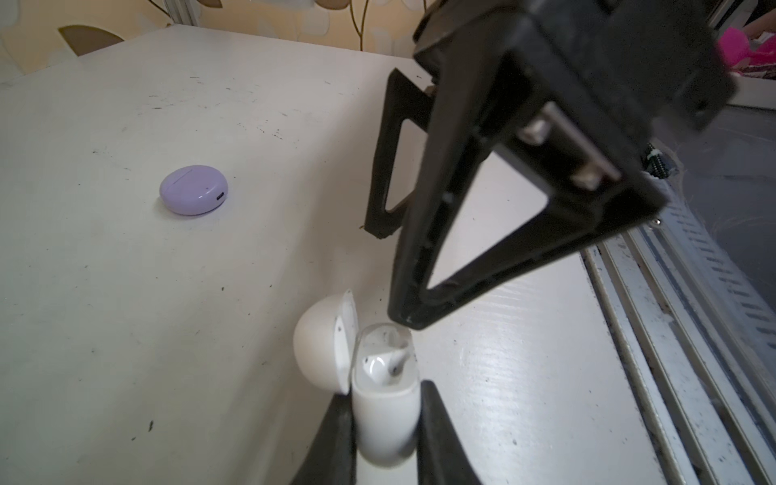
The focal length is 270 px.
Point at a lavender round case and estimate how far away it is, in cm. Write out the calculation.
Location: (192, 190)
Endpoints: (187, 166), (199, 214)
Size in pixels = sqrt((199 - 187)^2 + (214 - 166)^2) = 49 px
Actual size: about 4.4 cm
Distance from the camera = focal length * actual size / size in pixels = 270 * 4.4 / 49 = 24.2 cm
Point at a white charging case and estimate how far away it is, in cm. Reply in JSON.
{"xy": [365, 362], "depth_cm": 7.7}
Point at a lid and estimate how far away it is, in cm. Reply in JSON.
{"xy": [327, 327], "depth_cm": 8.2}
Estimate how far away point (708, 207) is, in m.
0.285
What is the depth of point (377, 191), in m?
0.142
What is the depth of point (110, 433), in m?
0.135
